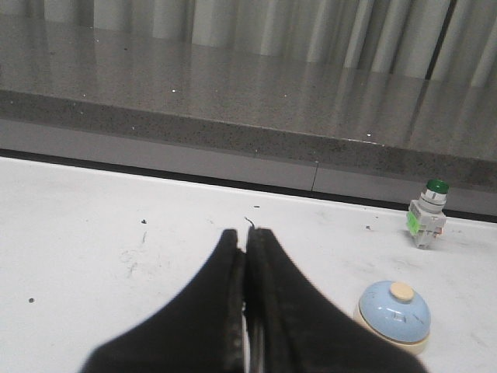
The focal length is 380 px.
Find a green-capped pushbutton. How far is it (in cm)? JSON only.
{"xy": [427, 214], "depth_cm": 44.9}
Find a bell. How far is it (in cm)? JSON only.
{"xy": [394, 315], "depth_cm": 31.7}
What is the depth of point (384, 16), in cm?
105.8
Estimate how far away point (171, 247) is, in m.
0.404
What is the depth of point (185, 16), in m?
1.107
